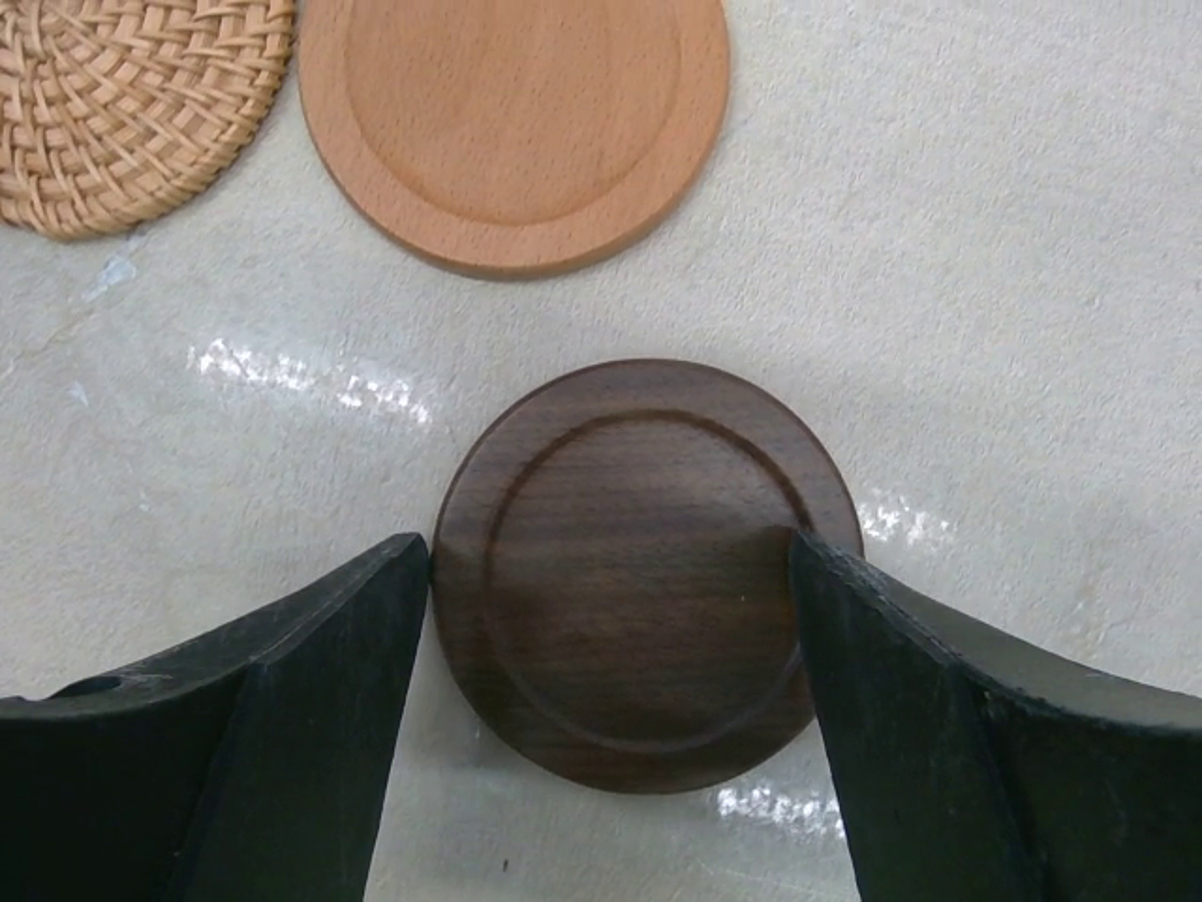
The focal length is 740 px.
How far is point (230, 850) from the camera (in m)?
0.07
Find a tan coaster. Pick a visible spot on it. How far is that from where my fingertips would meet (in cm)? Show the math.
Where the fingertips would meet: at (609, 551), depth: about 14.9 cm
Tan coaster: at (511, 136), depth: about 15.4 cm
Forward = object depth - fingertip depth = 15.4 - 14.9 = 0.5 cm
Right of the fingertips: about -2.0 cm
Down from the fingertips: about -8.6 cm
Total distance = sqrt(forward^2 + right^2 + down^2) = sqrt(0.5^2 + (-2.0)^2 + (-8.6)^2) = 8.8 cm
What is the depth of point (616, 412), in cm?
15.1
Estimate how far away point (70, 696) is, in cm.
7.0
